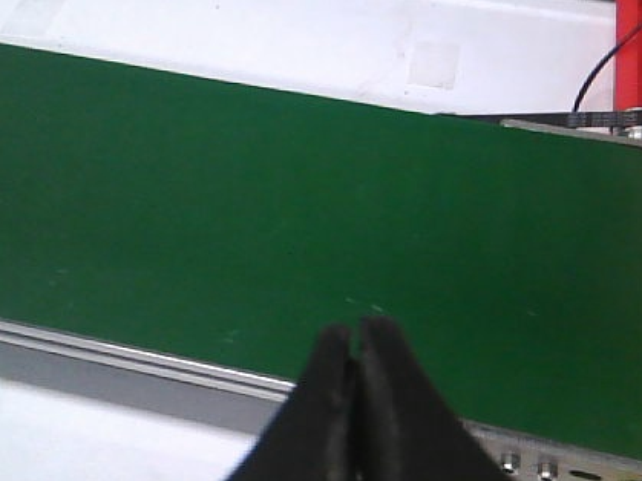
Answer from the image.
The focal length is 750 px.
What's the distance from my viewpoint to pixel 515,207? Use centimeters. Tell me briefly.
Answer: Pixel 515,207 sits 33.5 cm from the camera.
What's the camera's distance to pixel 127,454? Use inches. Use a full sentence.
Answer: In this image, the depth of pixel 127,454 is roughly 14.1 in.
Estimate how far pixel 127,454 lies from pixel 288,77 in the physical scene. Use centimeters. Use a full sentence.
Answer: Pixel 127,454 lies at a distance from pixel 288,77 of about 24.6 cm.
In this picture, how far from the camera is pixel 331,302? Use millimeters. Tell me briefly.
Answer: Along the camera's viewing axis, pixel 331,302 is 315 mm out.
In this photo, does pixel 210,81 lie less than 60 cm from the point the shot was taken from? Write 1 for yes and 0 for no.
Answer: 1
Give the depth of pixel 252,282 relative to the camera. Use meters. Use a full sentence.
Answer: Relative to the camera, pixel 252,282 sits at a depth of 0.321 m.
